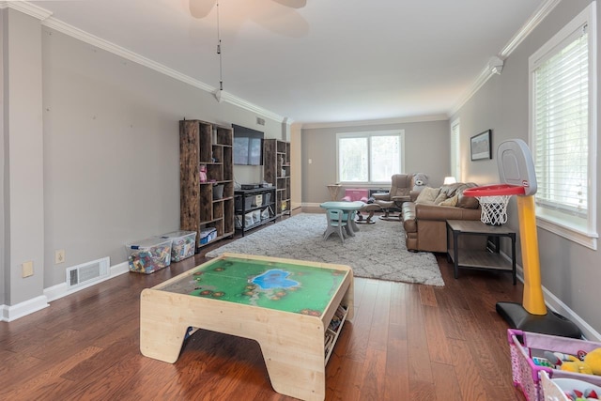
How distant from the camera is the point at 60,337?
1980mm

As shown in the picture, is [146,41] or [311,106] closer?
[146,41]

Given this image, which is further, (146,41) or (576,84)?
(146,41)

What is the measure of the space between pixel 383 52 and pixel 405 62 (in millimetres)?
516

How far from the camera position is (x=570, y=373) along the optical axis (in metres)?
1.20

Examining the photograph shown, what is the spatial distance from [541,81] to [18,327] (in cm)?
457

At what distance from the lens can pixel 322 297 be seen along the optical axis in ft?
5.51

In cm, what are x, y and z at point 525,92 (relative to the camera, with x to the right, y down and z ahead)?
(216, -104, 284)

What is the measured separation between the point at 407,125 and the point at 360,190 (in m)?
2.09

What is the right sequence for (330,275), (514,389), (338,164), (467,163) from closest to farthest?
(514,389) → (330,275) → (467,163) → (338,164)

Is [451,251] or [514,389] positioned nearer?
[514,389]

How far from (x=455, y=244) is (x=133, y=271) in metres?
3.45

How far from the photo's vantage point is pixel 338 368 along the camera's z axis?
1.64m

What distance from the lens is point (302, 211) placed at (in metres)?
7.80

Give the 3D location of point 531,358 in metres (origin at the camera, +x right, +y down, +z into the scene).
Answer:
(1.08, 0.74, 1.39)

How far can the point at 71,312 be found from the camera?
2.35 meters

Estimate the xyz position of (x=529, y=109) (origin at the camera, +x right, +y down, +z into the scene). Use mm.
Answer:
(2102, -837, 2723)

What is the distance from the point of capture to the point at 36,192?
2.40 m

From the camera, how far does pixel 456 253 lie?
2.98 m

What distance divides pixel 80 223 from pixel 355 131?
6908 mm

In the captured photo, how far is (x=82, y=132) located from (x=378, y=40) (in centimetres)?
308

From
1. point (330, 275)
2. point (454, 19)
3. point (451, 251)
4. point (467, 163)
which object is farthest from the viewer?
point (467, 163)

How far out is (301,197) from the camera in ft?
29.3
